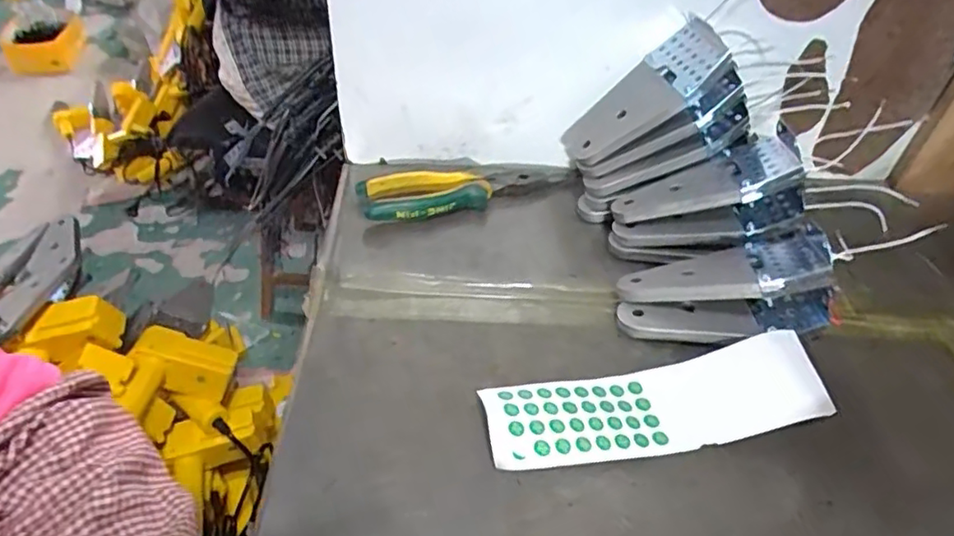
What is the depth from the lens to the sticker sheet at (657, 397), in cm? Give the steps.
Edges: (490, 440), (819, 375)
Actual span parallel to the image plane ≈ 21.1 cm
Span in the image = √((819 − 490)² + (440 − 375)²) = 335 px
Focal length ≈ 590 px
Depth = focal length × actual span ÷ span in the image = 590 × 21.1 ÷ 335 = 37.2 cm
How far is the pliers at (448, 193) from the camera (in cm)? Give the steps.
Edges: (358, 201), (565, 178)
Actual span parallel to the image plane ≈ 18.8 cm
Span in the image = √((565 − 358)² + (201 − 178)²) = 208 px
Depth = focal length × actual span ÷ span in the image = 590 × 18.8 ÷ 208 = 53.3 cm
